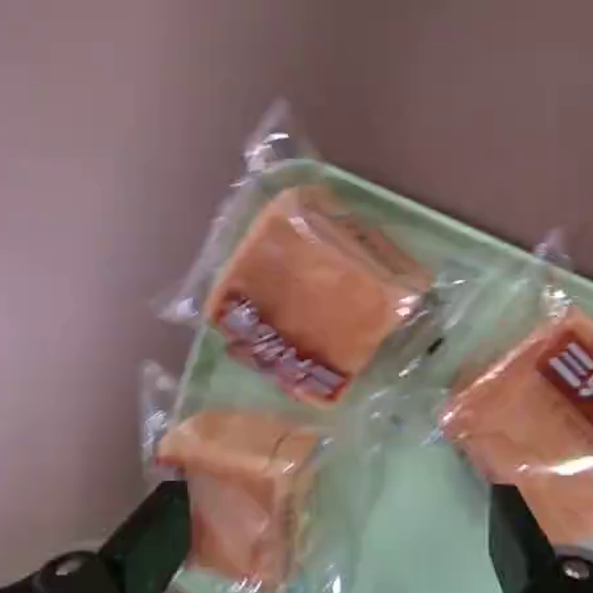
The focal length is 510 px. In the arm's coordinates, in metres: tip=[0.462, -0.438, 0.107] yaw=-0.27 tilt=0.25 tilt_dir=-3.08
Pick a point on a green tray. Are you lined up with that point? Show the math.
Green tray: pixel (424, 580)
Going straight down, the gripper lands at: (405, 385)
Gap right in the image ~ 0.011 m
Gap up in the image ~ -0.108 m
Image right, in the arm's axes = (cos(yaw), sin(yaw)) = (cos(-0.27), sin(-0.27)) = (0.964, -0.267)
Image up, in the arm's axes = (-sin(yaw), cos(yaw)) = (0.267, 0.964)
Move = gap right * image right + gap up * image up = 0.011 * (0.964, -0.267) + (-0.108) * (0.267, 0.964) = (-0.018, -0.107) m
Goal = tip + move = (0.462, -0.438) + (-0.018, -0.107) = (0.444, -0.545) m
Length of the move = sqrt((-0.018)**2 + (-0.107)**2) = 0.109 m
Lined up (within 0.02 m)? 0.109 >= 0.02, so no
